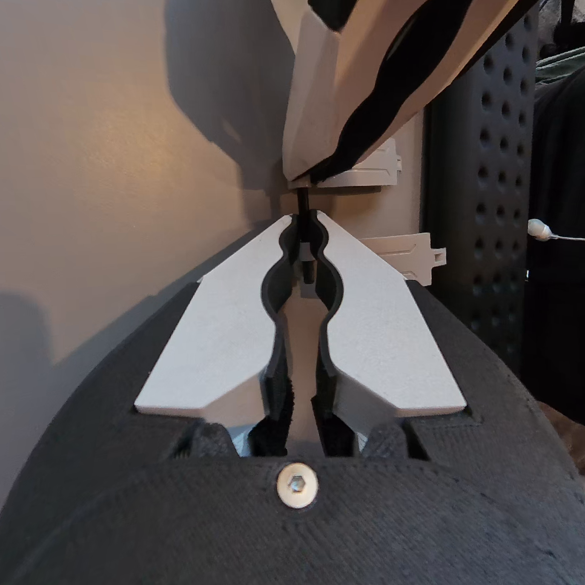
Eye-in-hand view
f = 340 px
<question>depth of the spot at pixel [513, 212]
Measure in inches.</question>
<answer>Approx. 8.4 inches.</answer>
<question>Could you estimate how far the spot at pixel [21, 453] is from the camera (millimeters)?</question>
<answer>Approx. 119 millimeters.</answer>
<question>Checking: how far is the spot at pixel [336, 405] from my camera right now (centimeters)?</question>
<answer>Approx. 7.6 centimeters.</answer>
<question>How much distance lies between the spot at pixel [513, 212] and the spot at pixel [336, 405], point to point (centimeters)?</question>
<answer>Approx. 21.0 centimeters.</answer>
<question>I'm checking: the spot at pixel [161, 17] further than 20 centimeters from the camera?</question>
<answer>No.</answer>
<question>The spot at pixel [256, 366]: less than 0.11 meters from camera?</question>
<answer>Yes.</answer>
